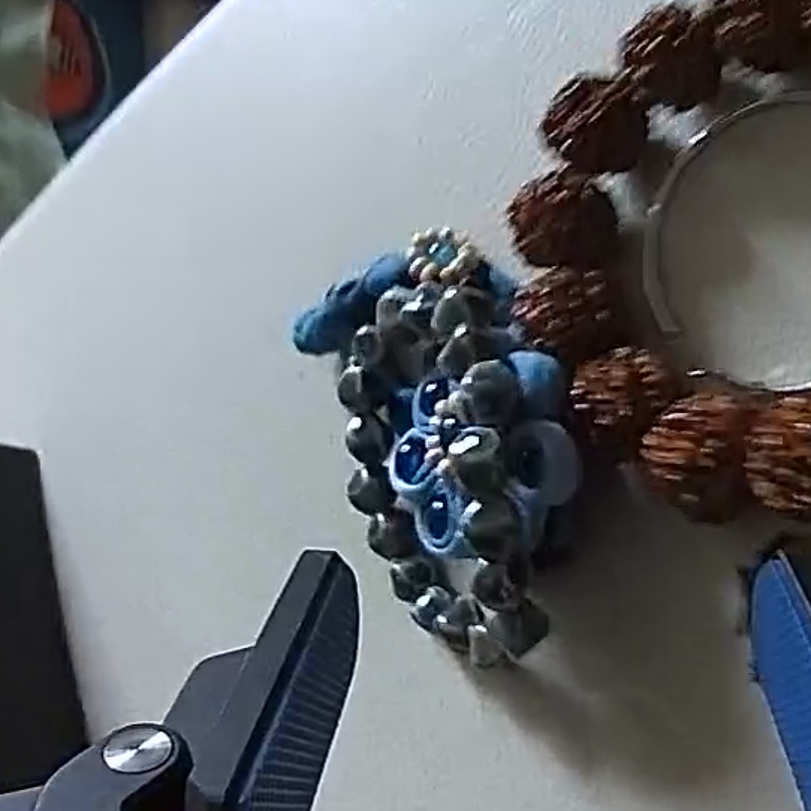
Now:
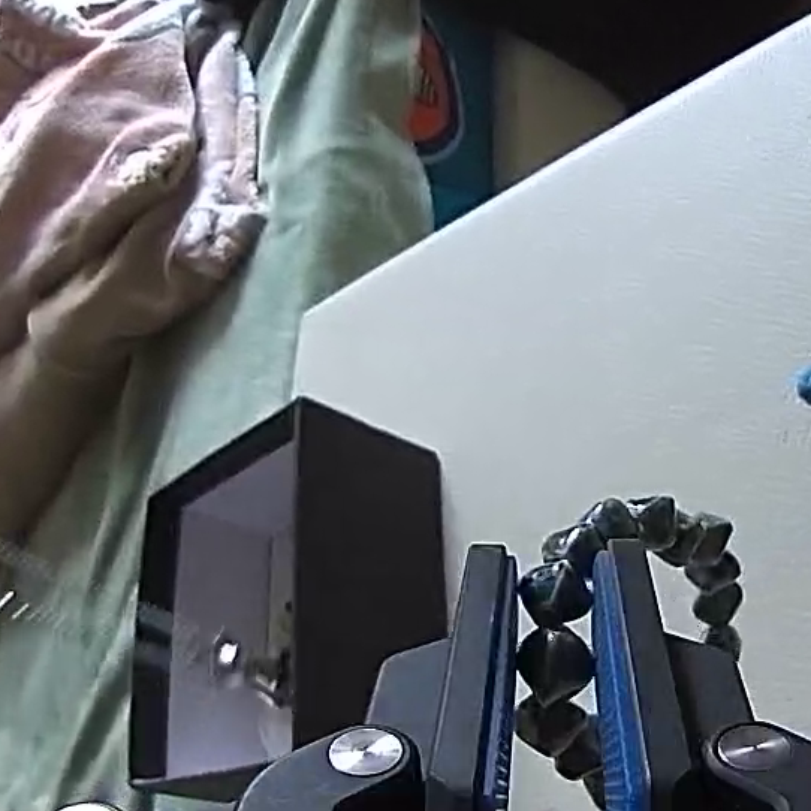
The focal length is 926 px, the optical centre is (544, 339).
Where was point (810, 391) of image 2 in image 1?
[306, 342]
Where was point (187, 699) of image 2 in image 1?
out of view
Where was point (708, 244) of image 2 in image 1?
[224, 180]
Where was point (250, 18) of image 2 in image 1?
out of view
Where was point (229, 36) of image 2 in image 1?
out of view
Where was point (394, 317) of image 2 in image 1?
out of view
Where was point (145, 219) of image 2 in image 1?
out of view
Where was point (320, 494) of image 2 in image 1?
out of view
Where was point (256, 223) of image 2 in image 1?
out of view
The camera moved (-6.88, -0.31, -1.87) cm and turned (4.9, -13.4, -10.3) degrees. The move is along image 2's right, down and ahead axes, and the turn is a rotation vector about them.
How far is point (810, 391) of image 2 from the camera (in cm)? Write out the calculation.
Match in image 1: (306, 342)
Lens distortion: small
Without the rotation = (306, 342) rotated by (-4.9, 13.4, 10.3) degrees = (522, 398)
Disparity in x = 522 − 810 = -288 px
Pixels from centre = 522 − 544 = -22 px
Depth = (focal length × move right − pixels from centre × move ahead) / disparity = (926 × (-6.88) − (-22) × (-1.87)) / (-288) = (-6370.88 − 41.14) / (-288) = -6412.02 / (-288) = 22.3 cm
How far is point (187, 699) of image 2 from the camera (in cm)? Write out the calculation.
Match in image 1: out of view, so can't triangulate
Estimated depth ≈ 29.4 cm
